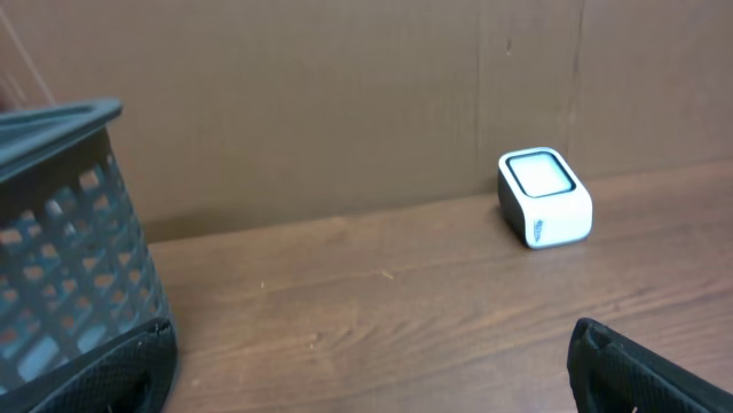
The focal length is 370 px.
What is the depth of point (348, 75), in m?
0.56
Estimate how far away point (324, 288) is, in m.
0.49
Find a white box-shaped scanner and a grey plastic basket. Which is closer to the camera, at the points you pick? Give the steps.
White box-shaped scanner: at (545, 202), depth ≈ 47.7 cm
Grey plastic basket: at (83, 294), depth ≈ 26.5 cm
Compare the depths: 26.5 < 47.7
Answer: grey plastic basket
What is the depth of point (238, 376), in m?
0.39
